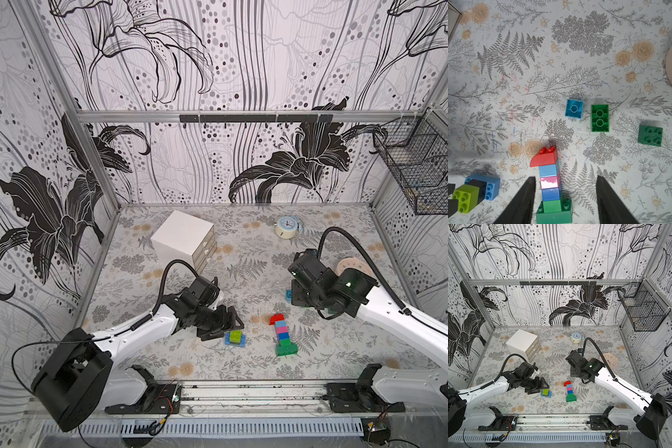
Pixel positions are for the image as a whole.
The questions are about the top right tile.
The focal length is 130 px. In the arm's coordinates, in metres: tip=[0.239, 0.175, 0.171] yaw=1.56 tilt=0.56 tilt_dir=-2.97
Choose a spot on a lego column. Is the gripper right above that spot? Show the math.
Lego column: at (551, 186)
Spot straight below the gripper: (575, 146)
Gap right in the picture ~ -0.042 m
Gap up in the picture ~ -0.061 m
Picture right, in the arm's axes = (cos(yaw), sin(yaw)) = (cos(1.56), sin(1.56)) = (0.011, 1.000)
Picture up, in the arm's axes = (-sin(yaw), cos(yaw)) = (-1.000, 0.011)
Move = gap right * picture right + gap up * picture up = -0.042 * (0.011, 1.000) + (-0.061) * (-1.000, 0.011) = (0.061, -0.043) m
New position = tip + move = (0.239, 0.175) + (0.061, -0.043) = (0.300, 0.132) m
Length of the move = sqrt(0.061**2 + (-0.043)**2) = 0.075 m
Lined up (within 0.02 m)? 0.075 >= 0.02, so no
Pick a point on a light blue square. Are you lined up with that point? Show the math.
Light blue square: at (574, 108)
Spot straight below the gripper: (575, 146)
Gap right in the picture ~ -0.002 m
Gap up in the picture ~ 0.068 m
Picture right, in the arm's axes = (cos(yaw), sin(yaw)) = (cos(1.56), sin(1.56)) = (0.011, 1.000)
Picture up, in the arm's axes = (-sin(yaw), cos(yaw)) = (-1.000, 0.011)
Move = gap right * picture right + gap up * picture up = -0.002 * (0.011, 1.000) + 0.068 * (-1.000, 0.011) = (-0.068, -0.001) m
New position = tip + move = (0.239, 0.175) + (-0.068, -0.001) = (0.171, 0.174) m
Length of the move = sqrt((-0.068)**2 + (-0.001)**2) = 0.068 m
Lined up (within 0.02 m)? 0.068 >= 0.02, so no
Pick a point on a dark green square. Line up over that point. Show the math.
Dark green square: at (650, 134)
Spot straight below the gripper: (575, 146)
Gap right in the picture ~ 0.135 m
Gap up in the picture ~ 0.024 m
Picture right, in the arm's axes = (cos(yaw), sin(yaw)) = (cos(1.56), sin(1.56)) = (0.011, 1.000)
Picture up, in the arm's axes = (-sin(yaw), cos(yaw)) = (-1.000, 0.011)
Move = gap right * picture right + gap up * picture up = 0.135 * (0.011, 1.000) + 0.024 * (-1.000, 0.011) = (-0.023, 0.135) m
New position = tip + move = (0.239, 0.175) + (-0.023, 0.135) = (0.216, 0.310) m
Length of the move = sqrt((-0.023)**2 + 0.135**2) = 0.137 m
Lined up already (within 0.02 m)? 0.137 >= 0.02, so no
